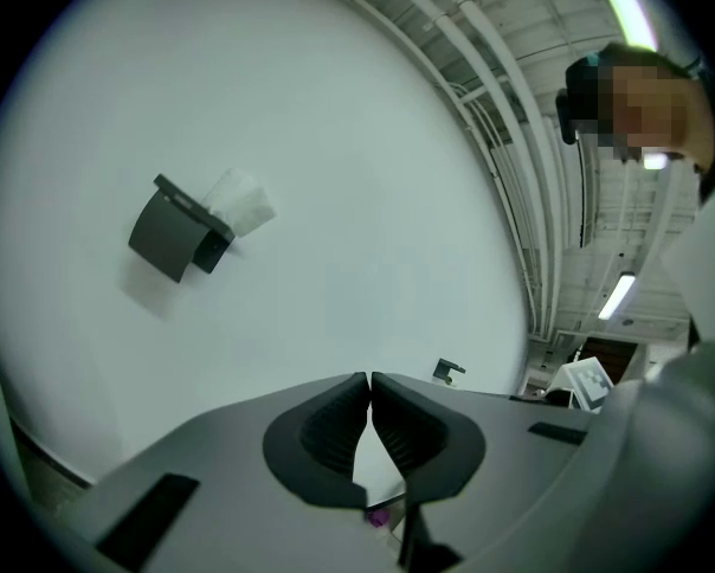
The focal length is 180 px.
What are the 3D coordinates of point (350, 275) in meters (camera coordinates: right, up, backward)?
(-0.019, 0.033, -0.521)

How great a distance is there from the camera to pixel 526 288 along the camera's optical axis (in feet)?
6.597

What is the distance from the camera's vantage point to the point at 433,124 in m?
0.718

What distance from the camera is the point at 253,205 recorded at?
0.970ft

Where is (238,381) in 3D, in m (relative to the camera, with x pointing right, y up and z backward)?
(-0.293, -0.234, -0.366)

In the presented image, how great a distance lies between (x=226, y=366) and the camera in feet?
1.155

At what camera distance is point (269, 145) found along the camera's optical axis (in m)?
0.359

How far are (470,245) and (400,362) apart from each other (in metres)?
0.793

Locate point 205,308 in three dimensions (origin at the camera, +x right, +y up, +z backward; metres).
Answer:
(-0.335, -0.049, -0.327)

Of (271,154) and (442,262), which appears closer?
(271,154)

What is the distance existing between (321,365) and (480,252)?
1.150 meters

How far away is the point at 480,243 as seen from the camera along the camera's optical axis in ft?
3.350

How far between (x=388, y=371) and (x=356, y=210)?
577mm

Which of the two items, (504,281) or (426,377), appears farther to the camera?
(504,281)

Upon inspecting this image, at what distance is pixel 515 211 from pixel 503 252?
452 mm

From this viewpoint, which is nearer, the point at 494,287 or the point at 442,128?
the point at 442,128

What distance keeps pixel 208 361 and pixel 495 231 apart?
1825 millimetres

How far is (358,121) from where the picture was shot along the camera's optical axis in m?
0.483

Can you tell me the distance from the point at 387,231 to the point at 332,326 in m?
0.358

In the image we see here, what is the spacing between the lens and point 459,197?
0.857 m

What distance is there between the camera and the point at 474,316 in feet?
3.333

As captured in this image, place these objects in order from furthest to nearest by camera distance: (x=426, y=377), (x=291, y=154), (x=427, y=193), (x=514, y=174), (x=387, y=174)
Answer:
(x=514, y=174)
(x=426, y=377)
(x=427, y=193)
(x=387, y=174)
(x=291, y=154)

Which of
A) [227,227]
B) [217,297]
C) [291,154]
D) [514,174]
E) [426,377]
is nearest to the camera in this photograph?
[227,227]
